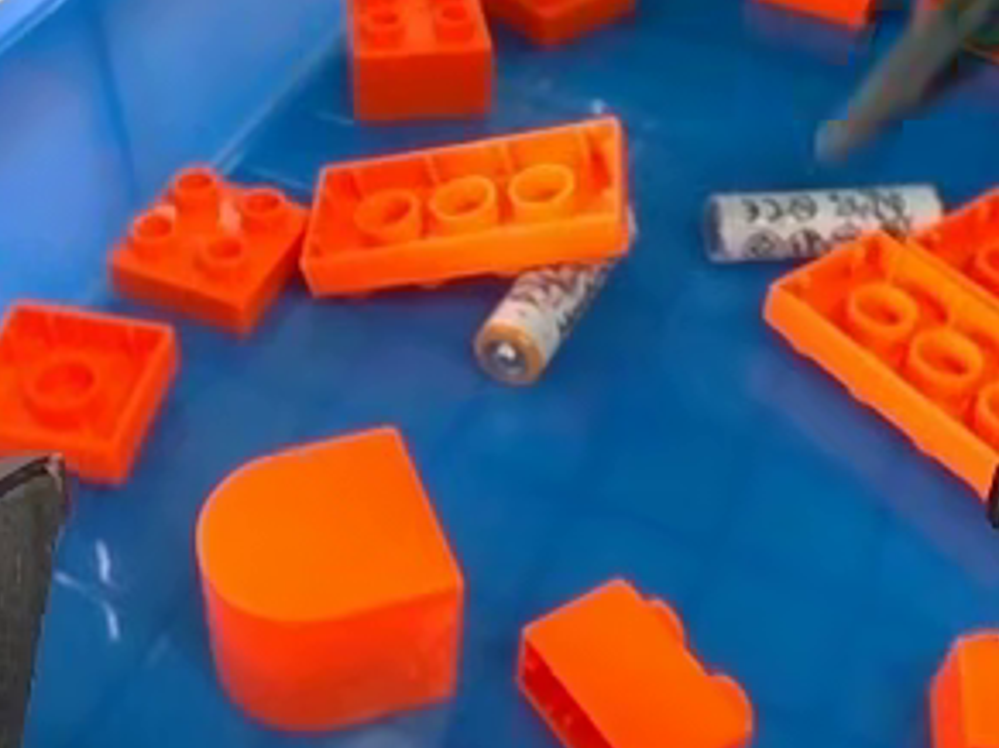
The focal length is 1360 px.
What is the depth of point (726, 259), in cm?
25.9
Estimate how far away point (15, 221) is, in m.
0.226
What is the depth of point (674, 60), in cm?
31.0
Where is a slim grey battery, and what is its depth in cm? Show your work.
Position in the image: (777, 224)
Edges: (704, 229), (934, 219)
Size in the image = sqrt((934 - 704)**2 + (229 - 219)**2) = 230 px
Physical size ~ 4.3 cm
Distance from the camera = focal length * physical size / size in the image = 1360 * 4.3 / 230 = 25.4 cm
